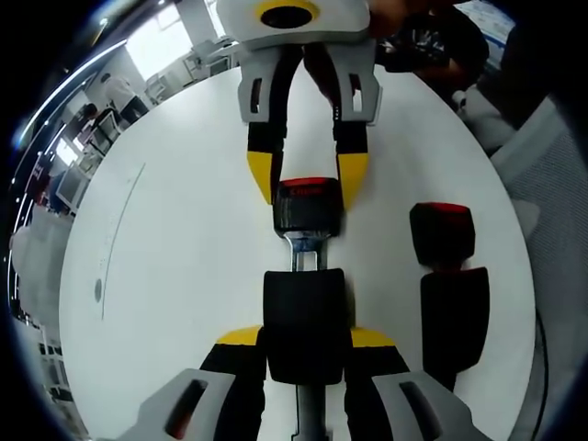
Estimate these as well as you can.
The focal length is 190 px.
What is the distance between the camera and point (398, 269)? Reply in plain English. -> Point (398, 269) appears at a camera distance of 136 mm.
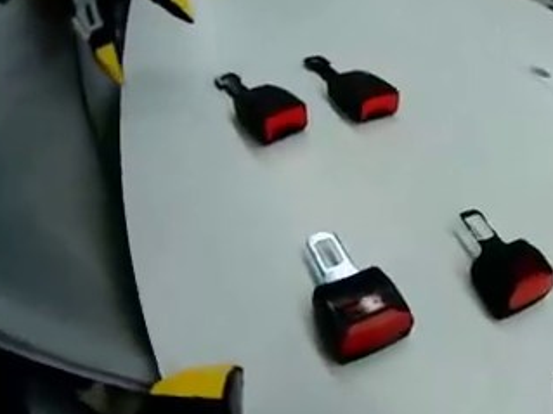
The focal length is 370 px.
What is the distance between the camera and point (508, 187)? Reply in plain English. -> Point (508, 187) appears at a camera distance of 282 mm.
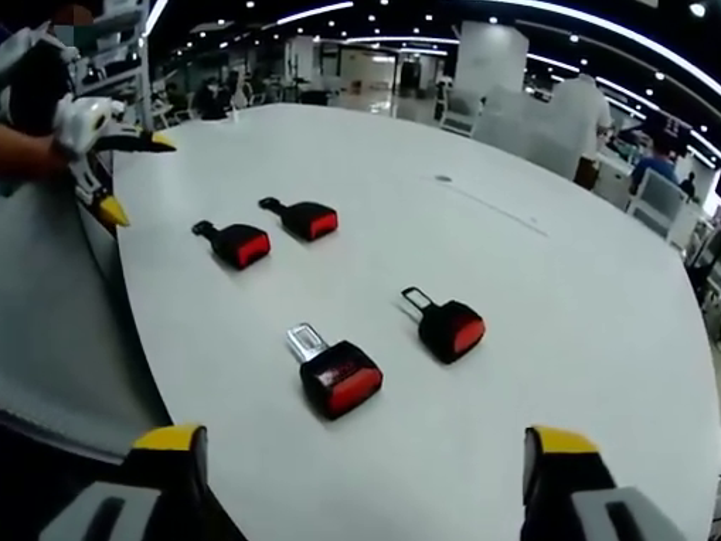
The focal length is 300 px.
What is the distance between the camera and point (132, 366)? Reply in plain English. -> Point (132, 366) appears at a camera distance of 222 mm.
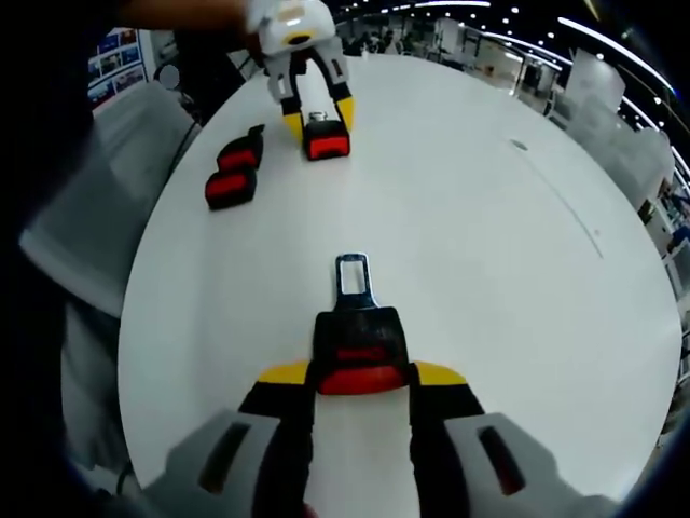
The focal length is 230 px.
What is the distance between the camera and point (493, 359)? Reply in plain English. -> Point (493, 359) appears at a camera distance of 128 mm.
